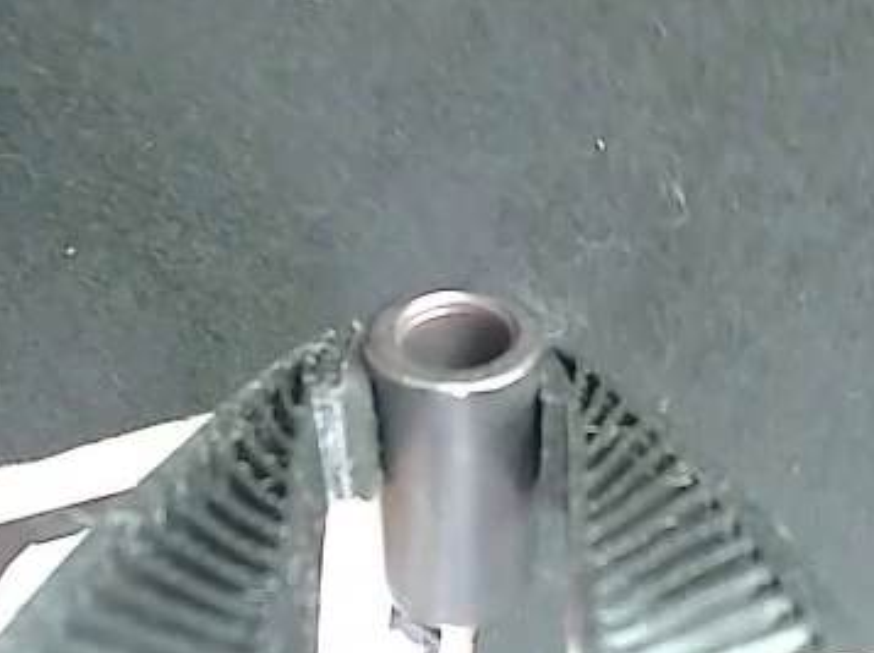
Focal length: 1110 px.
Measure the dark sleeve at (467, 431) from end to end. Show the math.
Physical size ≈ 4.1 cm
Opposite edges: (452, 293), (488, 621)
Size in the image = √((488 - 452)² + (621 - 293)²) = 330 px
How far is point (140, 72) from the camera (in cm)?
23.8
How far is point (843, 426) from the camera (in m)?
0.269
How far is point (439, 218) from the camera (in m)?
0.250
